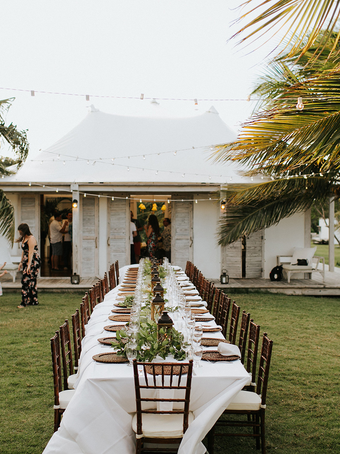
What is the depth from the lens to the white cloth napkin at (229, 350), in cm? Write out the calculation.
Edge pixels: (217, 347), (240, 352)
Actual size parallel to the image plane ~ 17.9 cm
Size in the image = sqrt((240 - 217)**2 + (352 - 347)**2) = 24 px
Focal length ~ 460 px
Distance from the camera = focal length * actual size / size in the image = 460 * 17.9 / 24 = 343.1 cm
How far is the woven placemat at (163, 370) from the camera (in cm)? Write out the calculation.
Edge pixels: (145, 370), (187, 370)
Actual size parallel to the image plane ~ 28.7 cm
Size in the image = 187 - 145 = 42 px
Distance from the camera = focal length * actual size / size in the image = 460 * 28.7 / 42 = 314.3 cm
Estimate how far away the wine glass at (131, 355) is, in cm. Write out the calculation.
Edge pixels: (131, 341), (129, 365)
Actual size parallel to the image plane ~ 16.2 cm
Size in the image = sqrt((131 - 129)**2 + (365 - 341)**2) = 24 px
Distance from the camera = focal length * actual size / size in the image = 460 * 16.2 / 24 = 310.5 cm
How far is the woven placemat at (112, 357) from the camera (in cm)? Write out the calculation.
Edge pixels: (92, 357), (127, 357)
Actual size parallel to the image plane ~ 25.1 cm
Size in the image = 127 - 92 = 35 px
Distance from the camera = focal length * actual size / size in the image = 460 * 25.1 / 35 = 329.9 cm
